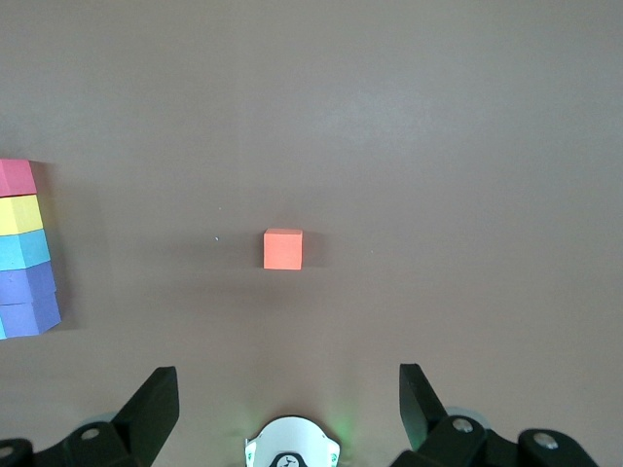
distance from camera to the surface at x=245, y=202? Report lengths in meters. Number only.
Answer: 0.672
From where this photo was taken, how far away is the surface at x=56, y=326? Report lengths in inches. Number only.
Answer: 28.3
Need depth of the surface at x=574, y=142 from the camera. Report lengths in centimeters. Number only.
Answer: 64.8
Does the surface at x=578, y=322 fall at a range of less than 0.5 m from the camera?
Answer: No
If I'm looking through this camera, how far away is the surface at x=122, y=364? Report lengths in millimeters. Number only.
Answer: 732
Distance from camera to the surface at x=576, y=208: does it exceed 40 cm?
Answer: Yes
